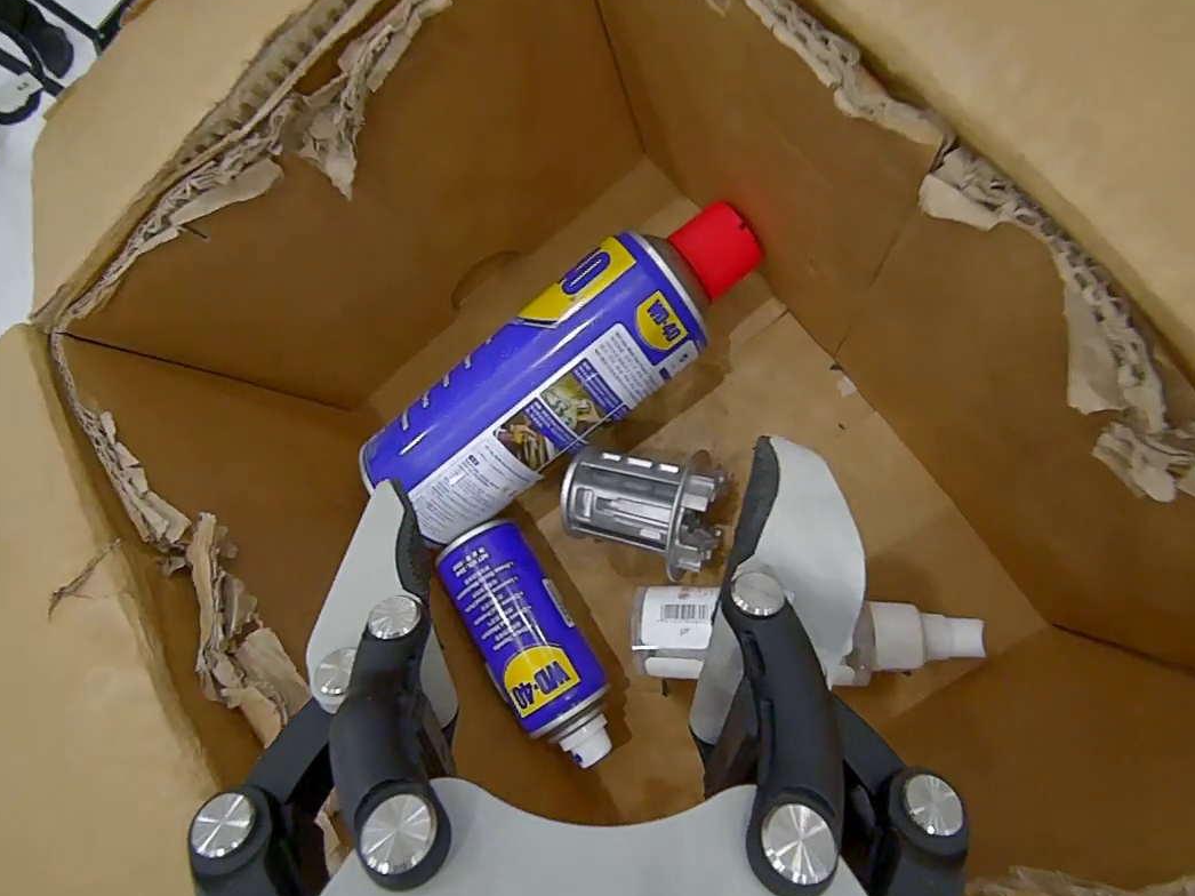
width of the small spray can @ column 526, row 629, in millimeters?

42

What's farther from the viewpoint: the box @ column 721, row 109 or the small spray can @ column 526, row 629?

small spray can

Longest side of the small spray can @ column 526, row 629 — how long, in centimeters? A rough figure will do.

12

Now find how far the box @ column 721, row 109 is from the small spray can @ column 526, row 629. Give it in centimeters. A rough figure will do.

21

